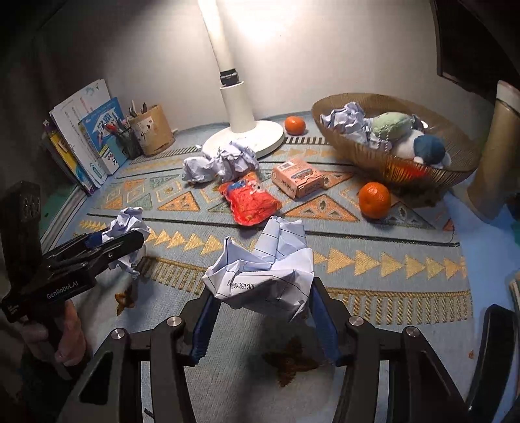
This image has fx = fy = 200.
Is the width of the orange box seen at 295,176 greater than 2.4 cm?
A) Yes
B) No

A)

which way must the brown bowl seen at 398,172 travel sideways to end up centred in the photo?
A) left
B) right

A)

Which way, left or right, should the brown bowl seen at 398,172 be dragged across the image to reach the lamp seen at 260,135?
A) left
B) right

A)

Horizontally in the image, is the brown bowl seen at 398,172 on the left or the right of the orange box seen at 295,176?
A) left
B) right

B)

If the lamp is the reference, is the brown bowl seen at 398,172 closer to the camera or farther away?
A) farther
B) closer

B)

